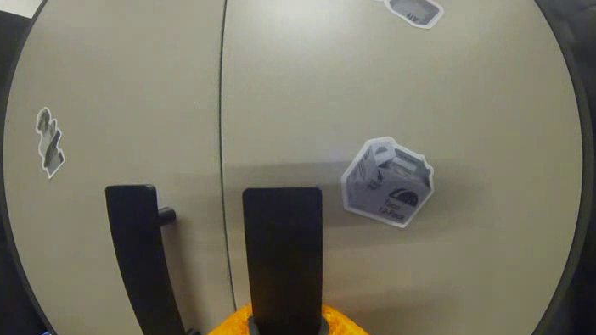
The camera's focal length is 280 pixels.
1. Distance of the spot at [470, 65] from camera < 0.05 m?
no
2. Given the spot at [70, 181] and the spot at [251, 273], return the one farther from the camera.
the spot at [70, 181]
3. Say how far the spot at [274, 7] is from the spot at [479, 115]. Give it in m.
0.137 m
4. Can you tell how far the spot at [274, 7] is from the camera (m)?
0.134 m
